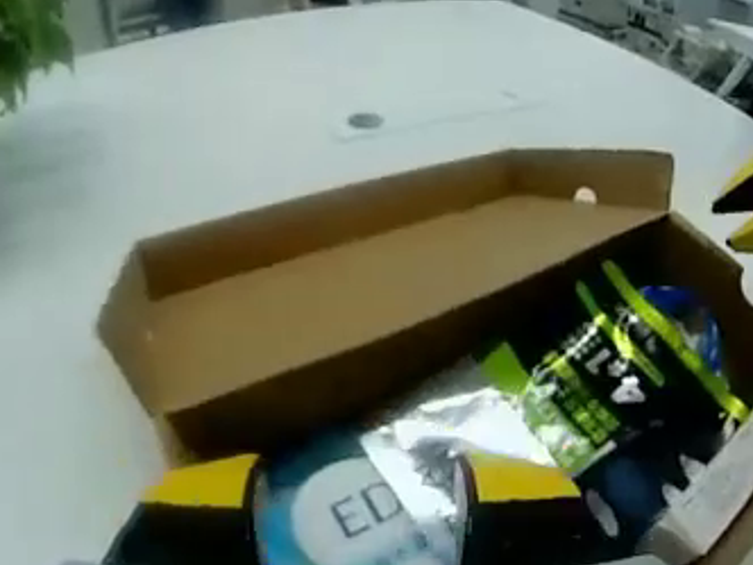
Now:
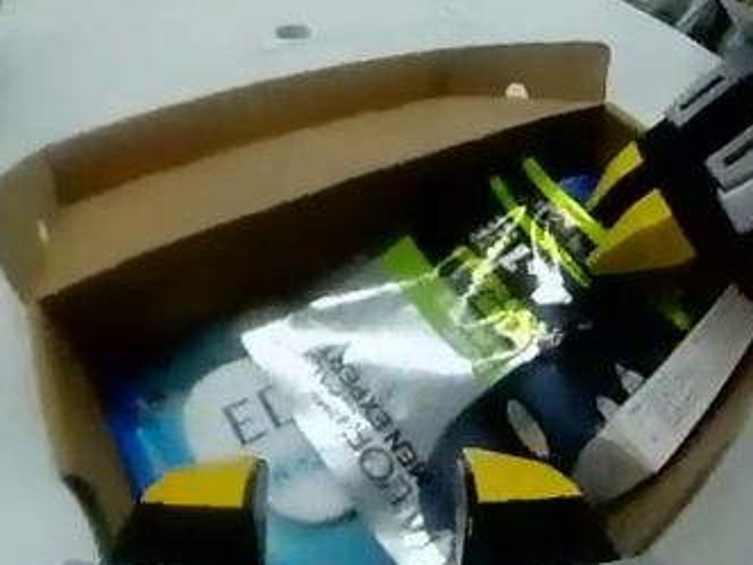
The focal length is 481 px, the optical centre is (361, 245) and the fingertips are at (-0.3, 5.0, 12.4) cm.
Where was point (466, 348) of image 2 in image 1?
[553, 445]
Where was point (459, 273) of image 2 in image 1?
[549, 376]
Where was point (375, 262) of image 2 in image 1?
[476, 367]
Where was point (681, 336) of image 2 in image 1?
[736, 428]
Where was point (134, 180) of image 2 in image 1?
[230, 277]
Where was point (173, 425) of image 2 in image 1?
[282, 521]
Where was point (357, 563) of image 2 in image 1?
out of view
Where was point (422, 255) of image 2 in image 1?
[518, 361]
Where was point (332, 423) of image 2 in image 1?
[432, 514]
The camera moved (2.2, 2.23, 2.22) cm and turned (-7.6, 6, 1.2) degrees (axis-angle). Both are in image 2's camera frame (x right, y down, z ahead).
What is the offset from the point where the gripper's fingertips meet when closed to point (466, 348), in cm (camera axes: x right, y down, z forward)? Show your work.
Same point in image 1: (553, 445)
Lens distortion: too large to triangulate
Depth by eye ≈ 17.7 cm
Right of the camera ≈ 4.0 cm
Down from the camera ≈ 3.9 cm
From the fingertips = (right, down, depth) - fingertips = (4.0, 3.9, 17.7) - (-0.3, 5.0, 12.4) = (4.3, -1.1, 5.3) cm
Is that point where the fingertips would close? no
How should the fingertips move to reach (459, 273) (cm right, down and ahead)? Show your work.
Same point in image 1: (549, 376)
Lens distortion: too large to triangulate
Depth by eye ≈ 19.5 cm
Right of the camera = (x - centre x) * depth / focal length = (459 - 361) * 19.5 / 481 = 4.0 cm
Down from the camera = (y - centre y) * depth / focal length = (273 - 245) * 19.5 / 481 = 1.1 cm
From the fingertips = (right, down, depth) - fingertips = (4.0, 1.1, 19.5) - (-0.3, 5.0, 12.4) = (4.3, -3.9, 7.1) cm
Is that point where the fingertips would close? no
